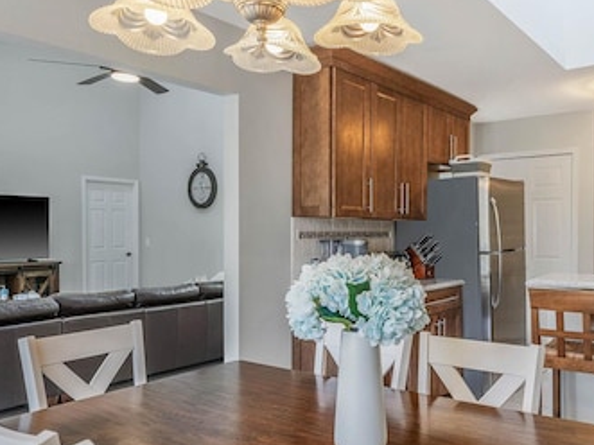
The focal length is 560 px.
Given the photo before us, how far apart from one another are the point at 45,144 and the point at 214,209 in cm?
241

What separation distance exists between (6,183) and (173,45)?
6.93 meters

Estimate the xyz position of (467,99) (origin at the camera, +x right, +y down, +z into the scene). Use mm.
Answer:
(1500, -1076, 4704)

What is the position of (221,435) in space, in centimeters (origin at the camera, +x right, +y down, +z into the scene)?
(-18, 54, 144)

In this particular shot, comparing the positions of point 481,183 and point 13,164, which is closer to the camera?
point 481,183

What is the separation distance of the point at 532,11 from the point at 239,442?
9.37 ft

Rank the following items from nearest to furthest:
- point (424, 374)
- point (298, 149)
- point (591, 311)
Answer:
point (424, 374) → point (591, 311) → point (298, 149)

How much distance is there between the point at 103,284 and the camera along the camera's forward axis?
8.67 m

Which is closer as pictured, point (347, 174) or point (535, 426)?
point (535, 426)

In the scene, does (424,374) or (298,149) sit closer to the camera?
(424,374)

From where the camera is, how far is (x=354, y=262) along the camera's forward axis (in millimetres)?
1264

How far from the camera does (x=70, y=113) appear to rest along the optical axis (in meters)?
8.55

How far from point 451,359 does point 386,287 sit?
721mm

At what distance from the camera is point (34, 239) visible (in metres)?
7.99

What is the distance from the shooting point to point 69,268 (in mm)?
8374

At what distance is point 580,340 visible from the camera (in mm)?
2240

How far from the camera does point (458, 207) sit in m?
4.19

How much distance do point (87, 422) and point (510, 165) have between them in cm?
492

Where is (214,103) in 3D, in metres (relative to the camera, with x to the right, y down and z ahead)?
(-1.09, -1.65, 8.06)

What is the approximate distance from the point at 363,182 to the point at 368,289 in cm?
265

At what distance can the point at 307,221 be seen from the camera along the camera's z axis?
3.80 m

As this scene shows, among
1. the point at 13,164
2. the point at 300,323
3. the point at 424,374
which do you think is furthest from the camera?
the point at 13,164

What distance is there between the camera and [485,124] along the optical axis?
569 centimetres
